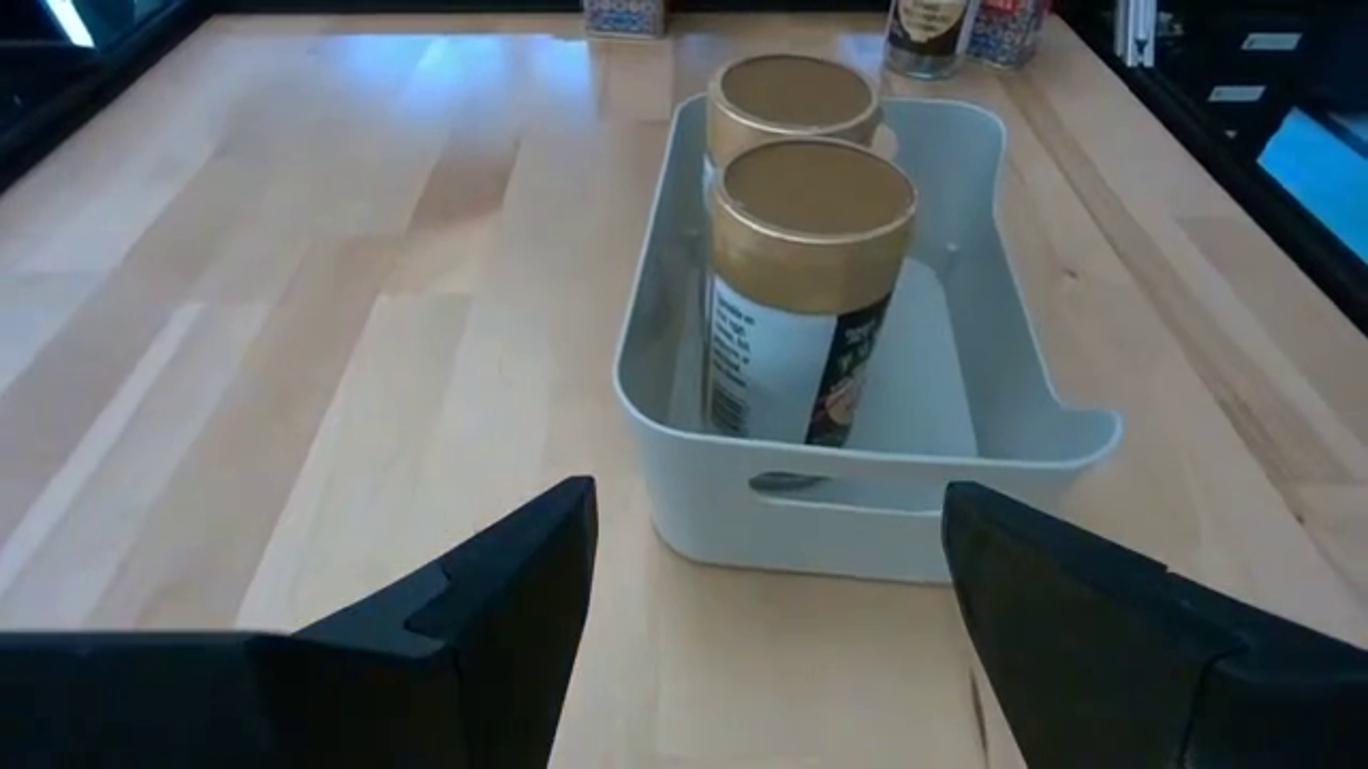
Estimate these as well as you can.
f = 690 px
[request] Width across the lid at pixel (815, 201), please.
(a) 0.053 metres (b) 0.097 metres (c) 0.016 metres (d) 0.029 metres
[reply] a
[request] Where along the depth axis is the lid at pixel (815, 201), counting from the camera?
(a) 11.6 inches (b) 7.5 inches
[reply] b
